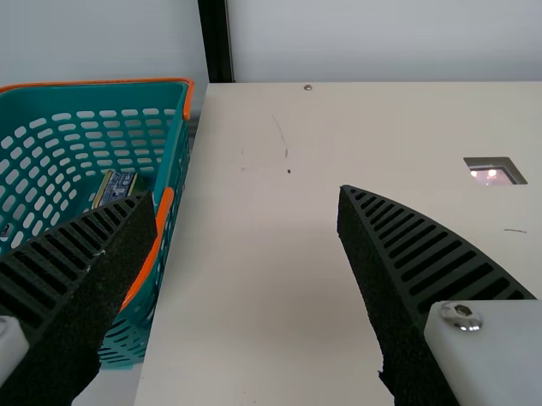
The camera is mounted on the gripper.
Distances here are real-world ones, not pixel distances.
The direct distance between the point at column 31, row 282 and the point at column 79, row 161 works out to 52.5 centimetres.
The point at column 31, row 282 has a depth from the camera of 8.1 centimetres.
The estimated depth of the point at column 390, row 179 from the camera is 41.2 centimetres.
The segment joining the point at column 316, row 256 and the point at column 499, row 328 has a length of 27.8 centimetres.
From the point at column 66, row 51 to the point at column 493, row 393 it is 69.1 centimetres.
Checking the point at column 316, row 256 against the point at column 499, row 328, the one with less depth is the point at column 499, row 328.
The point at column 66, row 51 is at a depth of 55.4 centimetres.
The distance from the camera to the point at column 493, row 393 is 5.5 centimetres.
